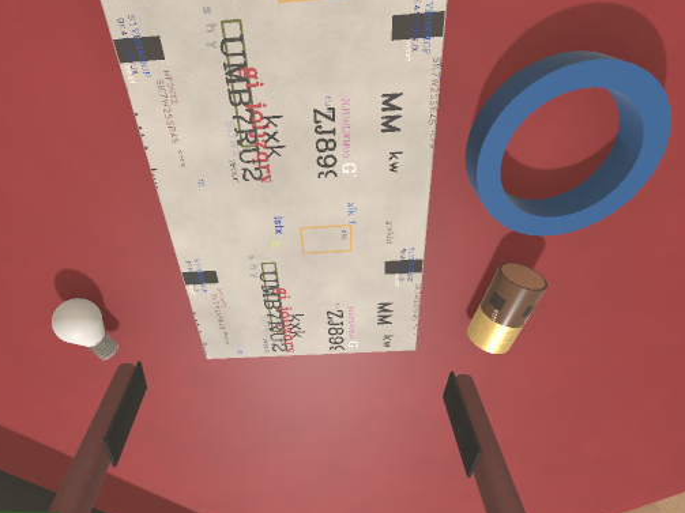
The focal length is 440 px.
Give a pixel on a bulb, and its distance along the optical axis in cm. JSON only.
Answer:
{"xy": [83, 327], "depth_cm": 30.8}

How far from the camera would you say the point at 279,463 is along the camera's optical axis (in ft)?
1.523

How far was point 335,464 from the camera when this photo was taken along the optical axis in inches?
18.47

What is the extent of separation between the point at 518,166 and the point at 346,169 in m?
0.117

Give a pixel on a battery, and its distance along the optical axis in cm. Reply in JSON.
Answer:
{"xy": [505, 306], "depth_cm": 31.5}

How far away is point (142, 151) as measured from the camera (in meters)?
0.269

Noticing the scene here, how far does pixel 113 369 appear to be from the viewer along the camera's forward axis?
375mm

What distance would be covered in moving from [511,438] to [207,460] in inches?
12.39

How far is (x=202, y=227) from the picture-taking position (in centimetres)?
26.1

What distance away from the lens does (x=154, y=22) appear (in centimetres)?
20.0

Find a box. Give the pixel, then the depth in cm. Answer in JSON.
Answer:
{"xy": [289, 132], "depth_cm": 23.2}

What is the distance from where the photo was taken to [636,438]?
1.511 feet

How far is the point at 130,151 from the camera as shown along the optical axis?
0.881 feet

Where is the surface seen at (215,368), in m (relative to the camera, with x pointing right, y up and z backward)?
(-0.113, -0.099, -0.379)

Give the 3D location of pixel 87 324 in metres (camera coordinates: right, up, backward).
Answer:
(-0.188, -0.050, -0.310)

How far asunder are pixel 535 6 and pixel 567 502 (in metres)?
0.529
